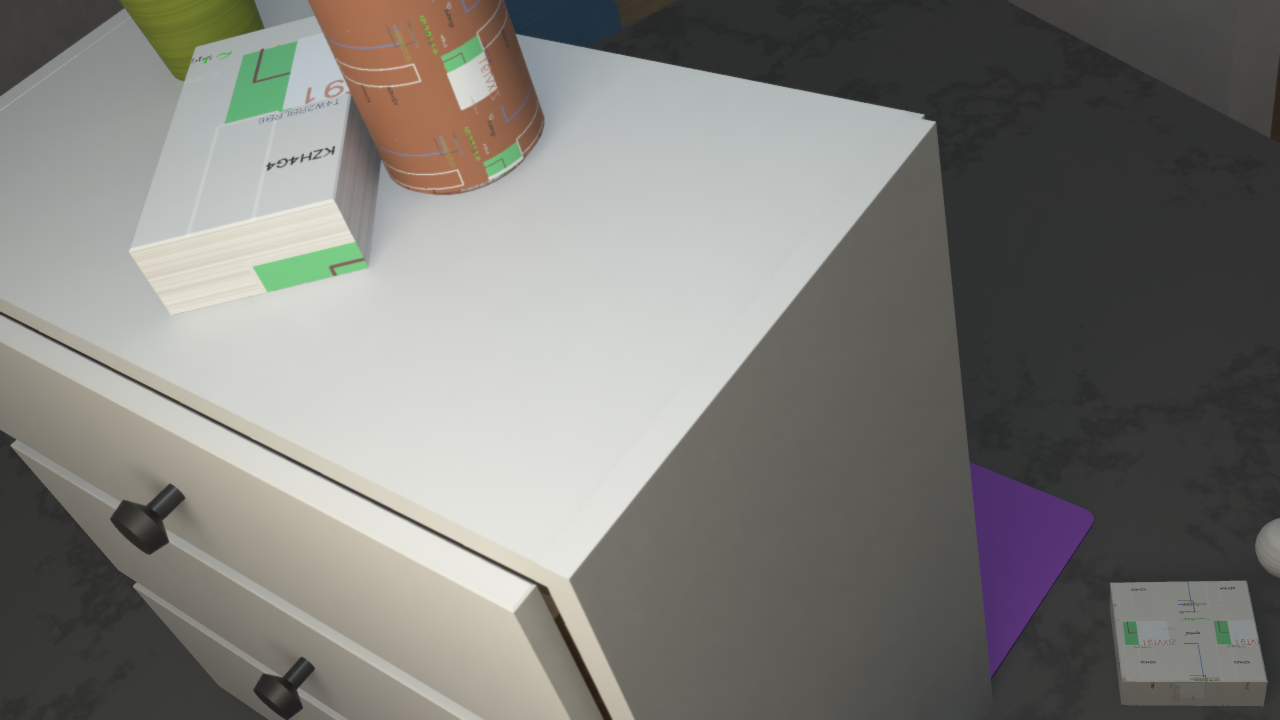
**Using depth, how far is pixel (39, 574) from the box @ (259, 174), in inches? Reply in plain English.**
Approximately 28.4 inches.

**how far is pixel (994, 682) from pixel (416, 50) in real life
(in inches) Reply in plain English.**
Approximately 22.1 inches.

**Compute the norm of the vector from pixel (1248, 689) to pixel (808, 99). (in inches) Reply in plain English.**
About 18.8 inches.

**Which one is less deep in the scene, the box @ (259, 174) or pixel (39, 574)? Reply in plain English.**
Looks like the box @ (259, 174).

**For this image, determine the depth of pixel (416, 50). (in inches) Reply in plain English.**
Somewhere near 20.2 inches.

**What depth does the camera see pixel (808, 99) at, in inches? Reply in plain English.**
21.9 inches.

